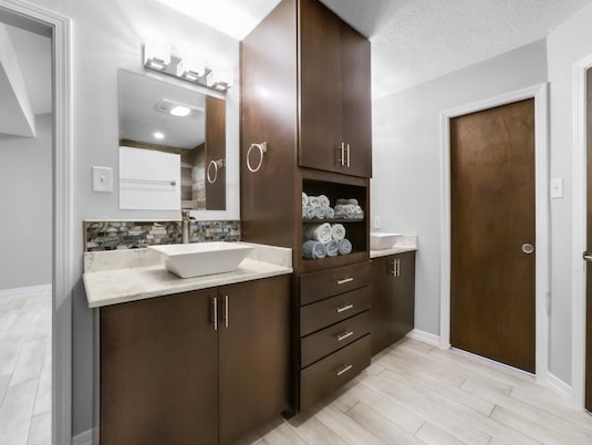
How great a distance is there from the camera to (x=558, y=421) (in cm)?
154

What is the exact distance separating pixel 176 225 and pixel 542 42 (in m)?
2.79

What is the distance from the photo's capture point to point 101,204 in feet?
4.61

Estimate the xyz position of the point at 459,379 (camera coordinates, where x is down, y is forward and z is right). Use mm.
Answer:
(1110, 1960, 1173)

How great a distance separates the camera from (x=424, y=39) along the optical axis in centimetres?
191

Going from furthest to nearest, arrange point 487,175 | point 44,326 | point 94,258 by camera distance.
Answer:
point 44,326, point 487,175, point 94,258

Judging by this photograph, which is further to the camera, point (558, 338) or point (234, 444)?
point (558, 338)

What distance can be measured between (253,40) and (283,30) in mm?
334

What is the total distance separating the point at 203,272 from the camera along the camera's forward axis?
4.07ft

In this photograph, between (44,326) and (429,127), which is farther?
(44,326)

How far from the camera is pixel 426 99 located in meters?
2.47

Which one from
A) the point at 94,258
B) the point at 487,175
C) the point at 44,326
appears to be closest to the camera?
the point at 94,258

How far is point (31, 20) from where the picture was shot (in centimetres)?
122

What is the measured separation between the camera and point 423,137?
8.16 ft

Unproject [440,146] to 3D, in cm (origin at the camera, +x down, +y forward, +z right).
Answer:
(-67, 235, 128)

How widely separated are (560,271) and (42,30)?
128 inches

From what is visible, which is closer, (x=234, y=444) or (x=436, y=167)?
(x=234, y=444)

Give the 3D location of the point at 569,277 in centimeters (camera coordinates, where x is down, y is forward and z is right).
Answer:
(34, 172, 175)

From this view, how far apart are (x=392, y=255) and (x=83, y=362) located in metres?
2.09

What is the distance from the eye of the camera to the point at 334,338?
5.40 feet

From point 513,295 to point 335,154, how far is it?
5.83 ft

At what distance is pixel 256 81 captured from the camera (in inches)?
68.0

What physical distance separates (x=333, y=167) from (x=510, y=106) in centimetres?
158
